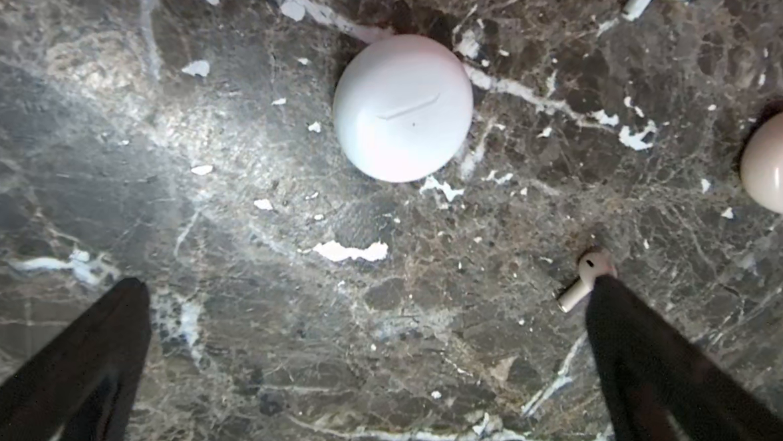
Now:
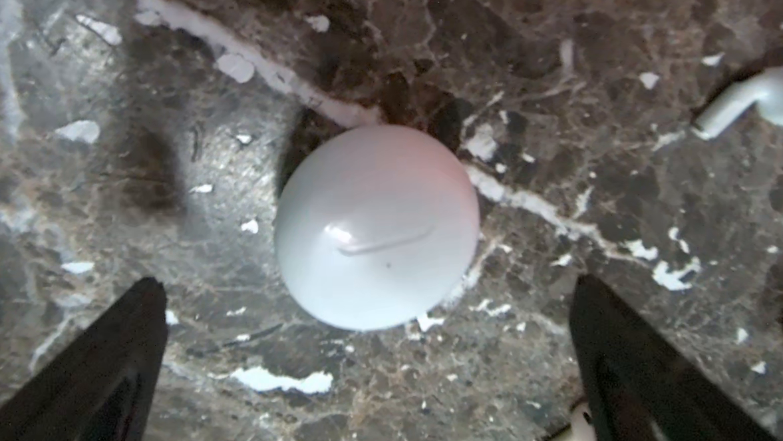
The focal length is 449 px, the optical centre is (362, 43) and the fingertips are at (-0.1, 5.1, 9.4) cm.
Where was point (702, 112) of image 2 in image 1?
[627, 2]
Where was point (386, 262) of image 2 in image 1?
[411, 122]
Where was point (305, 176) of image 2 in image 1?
[346, 78]
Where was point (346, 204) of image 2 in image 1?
[377, 84]
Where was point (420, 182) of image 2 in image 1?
[426, 63]
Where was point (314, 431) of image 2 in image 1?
[379, 294]
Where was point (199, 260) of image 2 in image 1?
[282, 157]
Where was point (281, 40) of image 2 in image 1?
out of view
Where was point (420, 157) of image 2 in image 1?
[423, 49]
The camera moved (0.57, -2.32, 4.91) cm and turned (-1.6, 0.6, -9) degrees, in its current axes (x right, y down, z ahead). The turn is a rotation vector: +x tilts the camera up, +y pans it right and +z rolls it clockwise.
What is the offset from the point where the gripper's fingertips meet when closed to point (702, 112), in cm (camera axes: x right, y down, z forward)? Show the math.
Same point in image 1: (627, 2)
Lens distortion: small, but non-square pixels can throw off triangulation
Depth: about 13.5 cm
Right of the camera: about 10.3 cm
Down from the camera: about 1.9 cm
Offset = (right, down, depth) - fingertips = (10.3, 1.9, 13.5) - (-0.1, 5.1, 9.4) = (10.4, -3.2, 4.1) cm
Would closing now pinch that exact spot? no
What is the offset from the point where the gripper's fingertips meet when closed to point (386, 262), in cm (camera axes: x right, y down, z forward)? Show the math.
Same point in image 1: (411, 122)
Lens distortion: small
Corrected for the turn = (411, 122) rotated by (1.6, -0.6, 9) degrees = (394, 115)
Disparity in y = 115 - 262 = -147 px
Pixels from centre = 115 - 43 = 72 px
Depth = (focal length * move down - pixels from centre * move ahead) / disparity = (449 * (-2.32) - 72 * 4.91) / (-147) = (-1041.68 - 353.52) / (-147) = -1395.2 / (-147) = 9.5 cm
Right of the camera: about 0.5 cm
Down from the camera: about 4.3 cm
Offset = (right, down, depth) - fingertips = (0.5, 4.3, 9.5) - (-0.1, 5.1, 9.4) = (0.6, -0.8, 0.1) cm
Would closing now pinch that exact spot? yes
